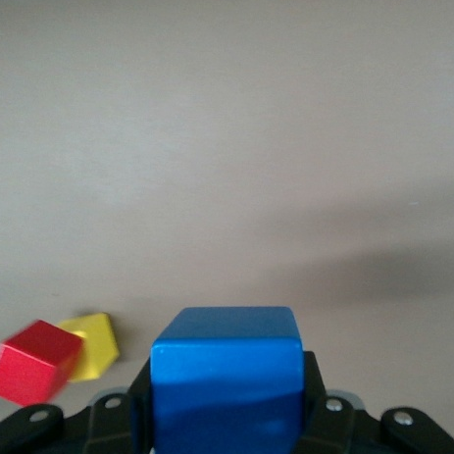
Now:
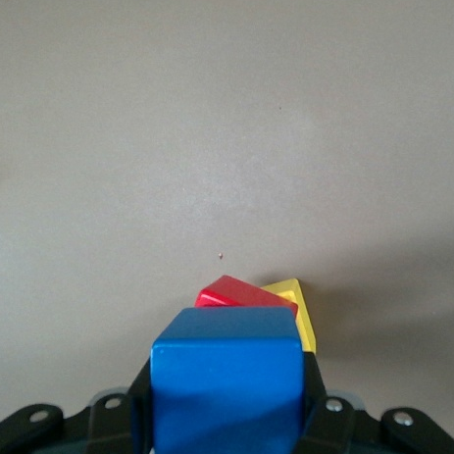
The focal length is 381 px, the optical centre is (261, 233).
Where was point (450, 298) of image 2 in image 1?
hidden
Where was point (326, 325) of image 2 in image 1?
[125, 347]
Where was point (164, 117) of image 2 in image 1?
[12, 196]
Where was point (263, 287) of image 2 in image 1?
[82, 321]
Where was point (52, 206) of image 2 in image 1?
out of view
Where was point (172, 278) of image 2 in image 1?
[20, 309]
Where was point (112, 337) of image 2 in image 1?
out of view
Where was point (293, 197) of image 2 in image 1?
[104, 262]
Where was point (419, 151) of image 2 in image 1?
[187, 240]
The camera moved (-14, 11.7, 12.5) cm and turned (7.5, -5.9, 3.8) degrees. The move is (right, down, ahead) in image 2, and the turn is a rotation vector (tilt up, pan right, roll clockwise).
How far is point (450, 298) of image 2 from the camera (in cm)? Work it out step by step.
In image 1: hidden, so can't triangulate
Depth ≈ 26.0 cm
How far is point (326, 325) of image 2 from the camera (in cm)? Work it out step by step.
In image 1: (125, 347)
Lens distortion: small
Without the rotation = (125, 347) rotated by (-7.5, 5.9, -3.8) degrees = (172, 407)
Disparity in x = 172 - 326 = -154 px
Pixels from centre = 172 - 261 = -89 px
Depth = (focal length · move right - pixels from centre · move ahead) / disparity = (381 · (-14) - (-89) · 12.5) / (-154) = (-5334 - (-1112.5)) / (-154) = -4221.5 / (-154) = 27.4 cm
